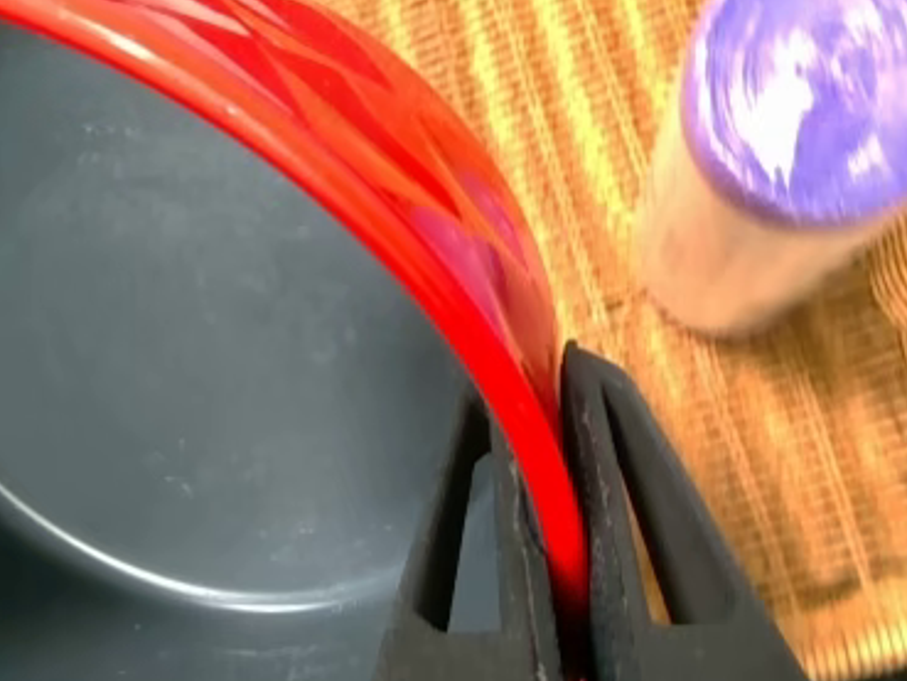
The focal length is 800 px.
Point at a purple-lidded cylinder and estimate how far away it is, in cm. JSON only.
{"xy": [814, 129], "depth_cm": 16.2}
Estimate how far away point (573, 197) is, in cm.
28.9
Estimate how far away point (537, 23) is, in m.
0.301
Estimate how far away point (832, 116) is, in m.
0.162
